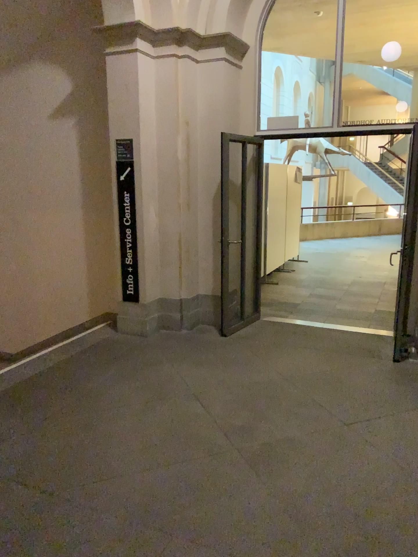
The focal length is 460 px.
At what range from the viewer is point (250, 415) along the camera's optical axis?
3.35 m

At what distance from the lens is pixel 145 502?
96.0 inches

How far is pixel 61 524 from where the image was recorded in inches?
90.4

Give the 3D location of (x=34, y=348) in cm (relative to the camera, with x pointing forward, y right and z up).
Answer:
(468, -176, -72)

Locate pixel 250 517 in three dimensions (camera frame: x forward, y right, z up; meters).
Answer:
(2.33, 0.20, -1.21)

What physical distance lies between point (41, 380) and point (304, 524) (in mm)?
2524

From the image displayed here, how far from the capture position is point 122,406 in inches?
137

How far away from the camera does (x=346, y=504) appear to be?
7.98ft

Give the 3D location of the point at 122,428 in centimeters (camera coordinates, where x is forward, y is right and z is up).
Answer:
(316, -60, -104)

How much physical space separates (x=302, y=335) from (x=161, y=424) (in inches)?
88.2

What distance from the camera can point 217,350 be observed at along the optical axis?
461 centimetres

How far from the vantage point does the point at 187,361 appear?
4340 millimetres

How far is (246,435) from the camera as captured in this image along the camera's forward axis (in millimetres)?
3090

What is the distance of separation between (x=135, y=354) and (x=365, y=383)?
213 cm

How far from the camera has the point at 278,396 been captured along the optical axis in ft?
12.0

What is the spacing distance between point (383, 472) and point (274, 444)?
2.17ft

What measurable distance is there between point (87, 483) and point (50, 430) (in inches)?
26.6
